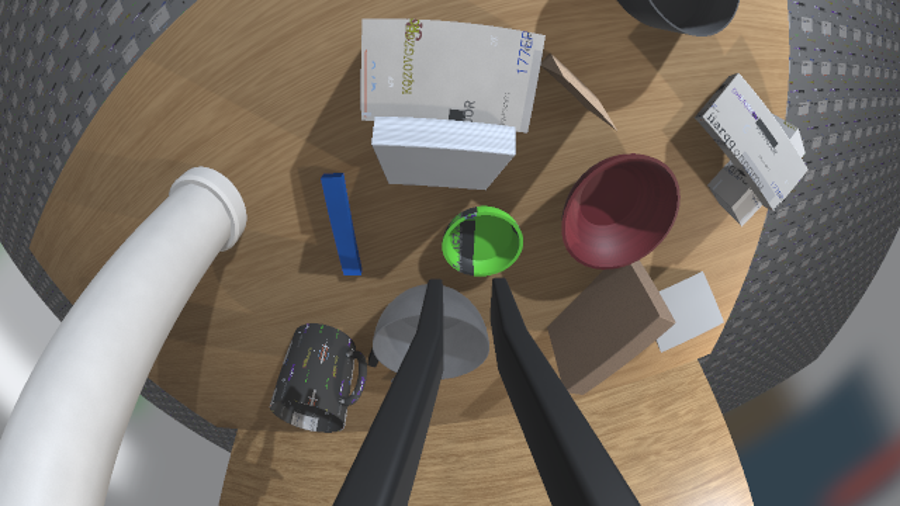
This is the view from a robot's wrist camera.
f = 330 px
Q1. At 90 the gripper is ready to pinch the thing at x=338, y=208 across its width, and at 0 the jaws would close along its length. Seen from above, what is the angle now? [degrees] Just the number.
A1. 89

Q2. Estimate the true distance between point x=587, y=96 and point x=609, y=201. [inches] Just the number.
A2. 5

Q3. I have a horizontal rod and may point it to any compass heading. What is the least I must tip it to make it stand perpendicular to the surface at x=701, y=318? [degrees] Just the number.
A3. 25

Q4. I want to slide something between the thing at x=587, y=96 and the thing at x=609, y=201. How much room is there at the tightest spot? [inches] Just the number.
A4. 1

